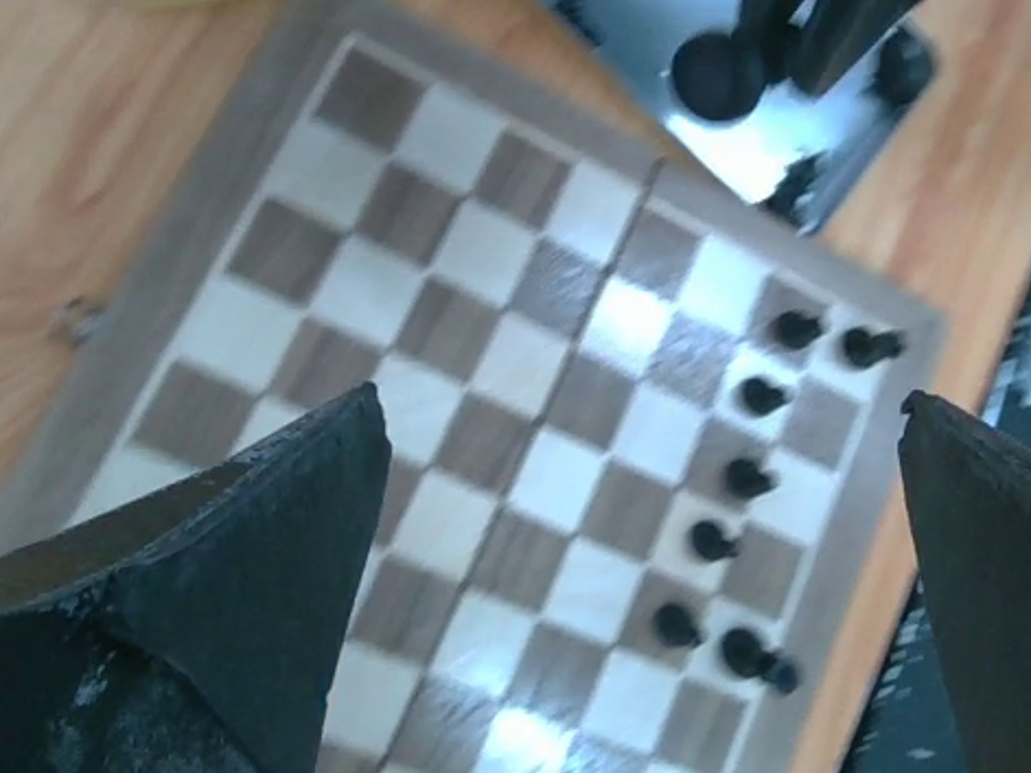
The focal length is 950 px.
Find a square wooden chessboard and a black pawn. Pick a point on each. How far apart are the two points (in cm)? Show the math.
Square wooden chessboard: at (425, 237), depth ≈ 33.4 cm
Black pawn: at (714, 544), depth ≈ 35.2 cm
Difference across the image ≈ 15.3 cm
Depth difference = 35.2 - 33.4 = 1.8 cm
Total distance = sqrt(difference across the image^2 + depth difference^2) = sqrt(15.3^2 + 1.8^2) = 15.4 cm
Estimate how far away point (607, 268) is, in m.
0.35
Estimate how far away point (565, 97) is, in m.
0.38
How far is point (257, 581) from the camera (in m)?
0.10
